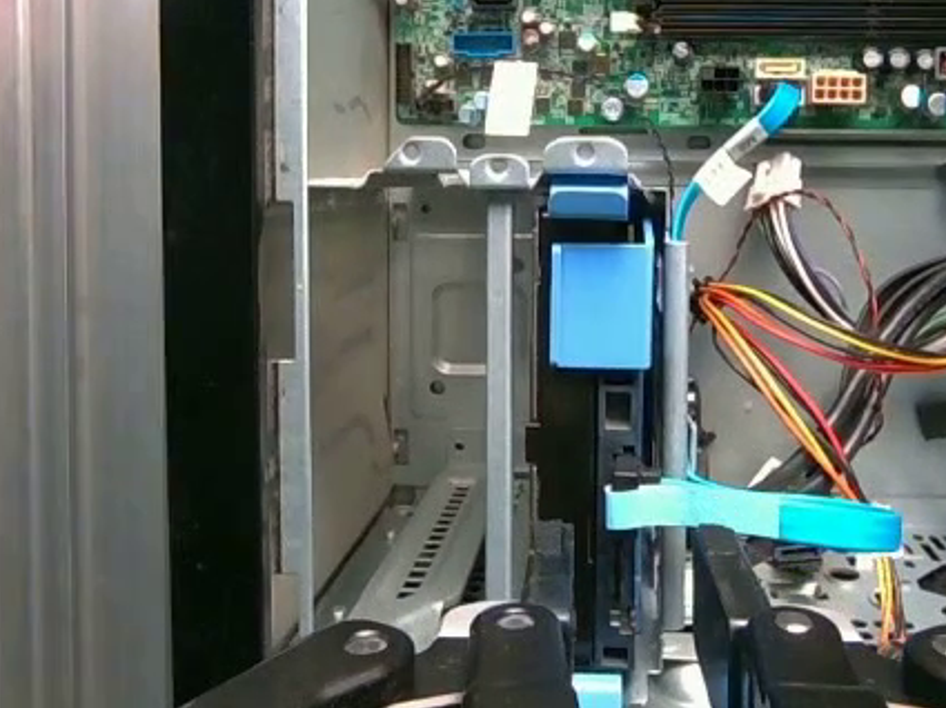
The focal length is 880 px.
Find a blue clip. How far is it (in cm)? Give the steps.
Location: (829, 524)
Endpoints: (605, 498), (900, 526)
Size in the image = sqrt((900 - 605)^2 + (526 - 498)^2) = 296 px
Actual size: about 6.1 cm
Distance = focal length * actual size / size in the image = 880 * 6.1 / 296 = 18.1 cm
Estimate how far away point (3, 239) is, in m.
0.36
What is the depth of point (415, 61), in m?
0.32
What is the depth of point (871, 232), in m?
0.33
